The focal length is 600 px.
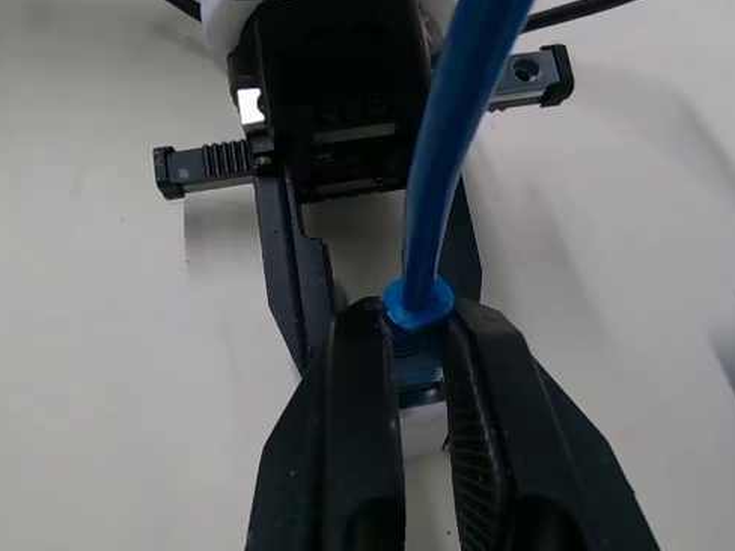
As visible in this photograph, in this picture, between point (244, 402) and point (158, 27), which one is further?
point (158, 27)

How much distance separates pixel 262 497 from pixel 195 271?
0.107m

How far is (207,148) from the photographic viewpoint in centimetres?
14.5

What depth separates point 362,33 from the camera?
0.379ft

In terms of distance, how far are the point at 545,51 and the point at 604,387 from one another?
0.083 meters

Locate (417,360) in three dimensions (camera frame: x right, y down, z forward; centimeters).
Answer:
(0.8, 1.4, 9.6)

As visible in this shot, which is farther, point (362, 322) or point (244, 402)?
point (244, 402)

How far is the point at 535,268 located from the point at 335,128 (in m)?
0.076

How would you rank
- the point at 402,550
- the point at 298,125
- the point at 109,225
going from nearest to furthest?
the point at 402,550
the point at 298,125
the point at 109,225

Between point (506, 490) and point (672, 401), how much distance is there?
0.350 ft

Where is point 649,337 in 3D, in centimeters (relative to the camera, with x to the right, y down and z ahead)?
(7.4, 1.6, 15.7)

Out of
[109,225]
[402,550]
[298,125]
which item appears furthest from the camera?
[109,225]

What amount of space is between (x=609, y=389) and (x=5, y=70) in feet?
0.702

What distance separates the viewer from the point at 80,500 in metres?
0.133

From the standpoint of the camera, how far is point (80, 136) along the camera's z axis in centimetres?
18.4

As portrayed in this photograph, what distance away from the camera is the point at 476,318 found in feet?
0.276

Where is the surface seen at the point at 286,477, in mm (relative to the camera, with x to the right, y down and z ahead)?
(-9, 22, 63)

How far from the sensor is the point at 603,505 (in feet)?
0.201

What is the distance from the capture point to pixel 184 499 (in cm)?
13.3

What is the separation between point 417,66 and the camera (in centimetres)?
11.8

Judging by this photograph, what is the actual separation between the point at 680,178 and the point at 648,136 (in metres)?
0.017

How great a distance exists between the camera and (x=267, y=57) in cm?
11.6

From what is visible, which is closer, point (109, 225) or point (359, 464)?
point (359, 464)
